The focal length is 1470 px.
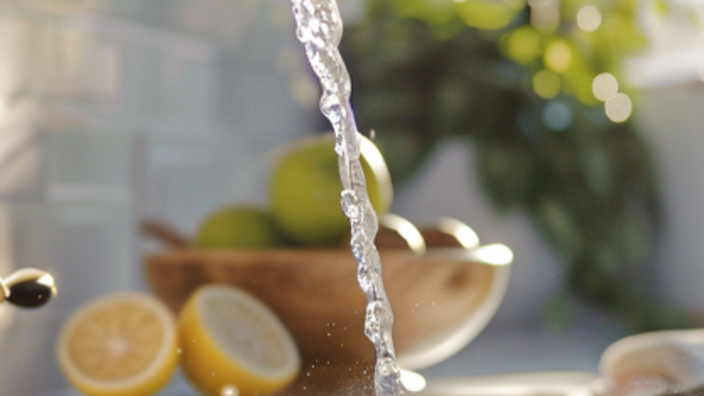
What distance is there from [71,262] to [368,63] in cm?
73

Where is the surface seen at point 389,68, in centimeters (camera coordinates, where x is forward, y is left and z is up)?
(199, -5, 18)

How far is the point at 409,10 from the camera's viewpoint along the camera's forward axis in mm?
2054

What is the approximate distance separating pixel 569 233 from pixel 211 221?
0.74 meters

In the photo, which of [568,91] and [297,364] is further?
[568,91]

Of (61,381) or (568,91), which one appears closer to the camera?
(61,381)

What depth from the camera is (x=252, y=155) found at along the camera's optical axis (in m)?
1.88

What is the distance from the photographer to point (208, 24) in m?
1.73

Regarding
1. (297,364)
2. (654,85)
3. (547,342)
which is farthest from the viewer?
(654,85)

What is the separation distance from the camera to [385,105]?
198 cm

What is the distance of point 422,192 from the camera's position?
6.43ft

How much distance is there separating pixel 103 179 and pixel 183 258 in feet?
0.84

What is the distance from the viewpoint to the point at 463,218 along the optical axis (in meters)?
1.94

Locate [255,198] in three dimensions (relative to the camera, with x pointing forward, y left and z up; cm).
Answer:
(170, 11, 0)

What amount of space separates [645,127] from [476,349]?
0.49 meters

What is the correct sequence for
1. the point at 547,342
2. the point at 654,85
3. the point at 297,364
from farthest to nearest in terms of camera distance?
the point at 654,85 > the point at 547,342 > the point at 297,364

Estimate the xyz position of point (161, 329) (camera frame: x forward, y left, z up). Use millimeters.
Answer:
(1114, 143, -99)

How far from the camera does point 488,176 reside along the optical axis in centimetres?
192

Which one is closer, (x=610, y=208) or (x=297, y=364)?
(x=297, y=364)

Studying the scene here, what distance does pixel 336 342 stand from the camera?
1226mm

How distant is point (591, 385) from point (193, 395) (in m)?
0.36

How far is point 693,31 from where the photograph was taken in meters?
2.58

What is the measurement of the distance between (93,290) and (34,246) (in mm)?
136
